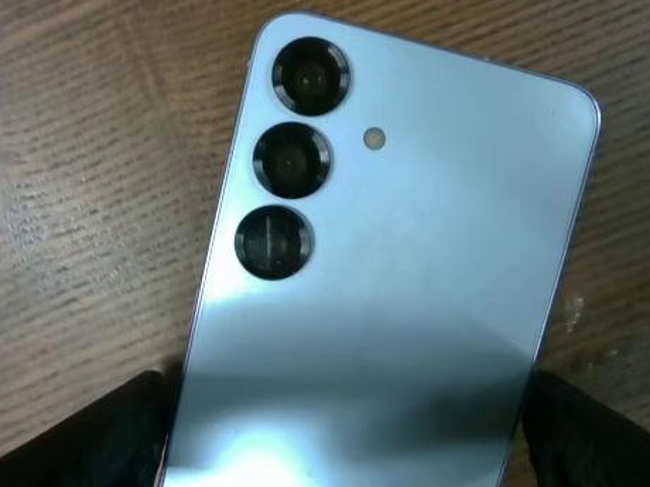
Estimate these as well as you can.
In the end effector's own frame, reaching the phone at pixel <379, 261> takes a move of 0.6cm right, 2.7cm up and 1.0cm forward.
